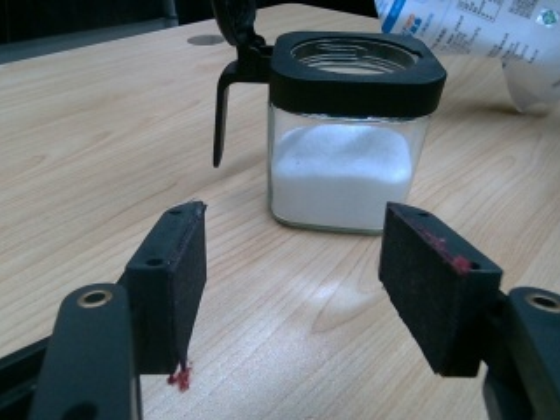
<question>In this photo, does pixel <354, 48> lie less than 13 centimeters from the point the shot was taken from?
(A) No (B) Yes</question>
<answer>(A)</answer>
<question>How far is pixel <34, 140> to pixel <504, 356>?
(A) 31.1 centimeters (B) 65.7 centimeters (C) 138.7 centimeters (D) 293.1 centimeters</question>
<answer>(A)</answer>
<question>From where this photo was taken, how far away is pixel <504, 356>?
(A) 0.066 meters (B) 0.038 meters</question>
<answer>(A)</answer>
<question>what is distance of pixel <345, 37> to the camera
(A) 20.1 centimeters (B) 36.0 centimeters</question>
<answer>(A)</answer>
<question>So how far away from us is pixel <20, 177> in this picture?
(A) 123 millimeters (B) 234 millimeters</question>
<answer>(B)</answer>
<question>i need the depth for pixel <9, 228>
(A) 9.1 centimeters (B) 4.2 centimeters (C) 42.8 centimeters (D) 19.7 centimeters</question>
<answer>(D)</answer>
